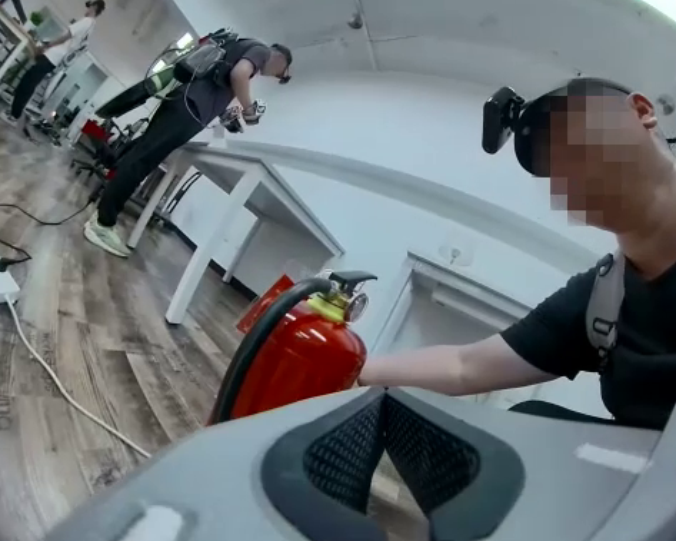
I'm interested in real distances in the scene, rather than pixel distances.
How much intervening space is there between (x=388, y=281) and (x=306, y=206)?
73.3 centimetres

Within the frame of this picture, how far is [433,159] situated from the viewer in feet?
4.907

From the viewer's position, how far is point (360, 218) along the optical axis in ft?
5.612

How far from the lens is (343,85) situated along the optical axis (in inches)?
90.11

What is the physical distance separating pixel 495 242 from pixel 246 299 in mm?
2043

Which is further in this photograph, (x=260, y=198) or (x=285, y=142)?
(x=285, y=142)

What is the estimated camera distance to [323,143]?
2.000 m

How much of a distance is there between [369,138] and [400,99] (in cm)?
66.0

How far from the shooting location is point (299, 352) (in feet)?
0.574

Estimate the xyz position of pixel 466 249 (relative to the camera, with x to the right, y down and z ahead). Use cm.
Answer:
(75.7, -13.3, 113.4)

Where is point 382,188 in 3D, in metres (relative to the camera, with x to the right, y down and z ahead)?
(0.354, -0.694, 1.725)

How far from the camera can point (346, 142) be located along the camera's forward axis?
1.891 m

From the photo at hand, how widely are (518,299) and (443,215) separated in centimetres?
97.7

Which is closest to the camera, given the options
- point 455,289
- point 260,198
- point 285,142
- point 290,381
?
point 290,381

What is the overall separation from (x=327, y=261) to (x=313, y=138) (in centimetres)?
136.5

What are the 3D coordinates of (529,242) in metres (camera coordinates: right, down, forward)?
(1.308, -0.217, 1.134)

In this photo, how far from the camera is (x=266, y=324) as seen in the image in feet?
0.494

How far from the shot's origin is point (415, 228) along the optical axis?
1504 mm

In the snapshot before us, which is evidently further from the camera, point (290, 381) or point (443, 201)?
point (443, 201)

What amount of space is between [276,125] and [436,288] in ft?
9.033

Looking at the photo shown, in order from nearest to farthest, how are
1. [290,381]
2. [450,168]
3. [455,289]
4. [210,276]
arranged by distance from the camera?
[290,381]
[455,289]
[450,168]
[210,276]

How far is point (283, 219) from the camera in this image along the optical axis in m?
1.570

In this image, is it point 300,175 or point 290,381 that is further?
point 300,175
